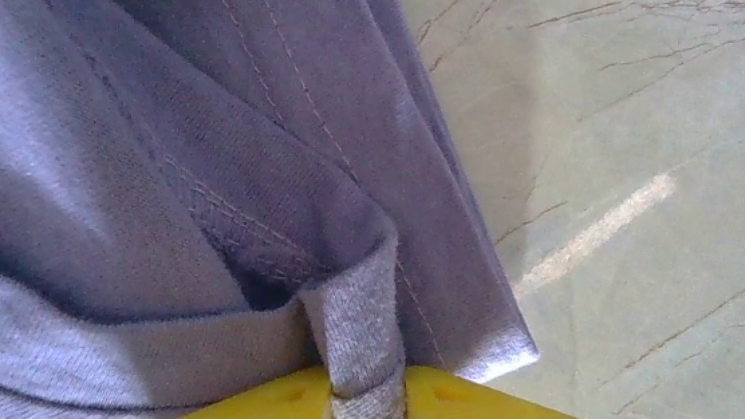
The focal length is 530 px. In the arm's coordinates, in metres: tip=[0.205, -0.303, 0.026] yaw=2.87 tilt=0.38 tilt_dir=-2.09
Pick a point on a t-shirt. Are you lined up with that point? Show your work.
T-shirt: pixel (213, 114)
Where the gripper would land: (369, 394)
Gap right in the picture ≈ -0.025 m
Gap up in the picture ≈ 0.049 m
Picture right, in the arm's axes = (cos(yaw), sin(yaw)) = (cos(2.87), sin(2.87)) = (-0.963, 0.268)
Picture up, in the arm's axes = (-sin(yaw), cos(yaw)) = (-0.268, -0.963)
Move = gap right × picture right + gap up × picture up = -0.025 × (-0.963, 0.268) + 0.049 × (-0.268, -0.963) = (0.011, -0.054) m
New position = tip + move = (0.205, -0.303) + (0.011, -0.054) = (0.216, -0.357) m
Length of the move = √(0.011² + (-0.054)²) = 0.055 m
Lined up (within 0.02 m)? 0.055 ≥ 0.02, so no
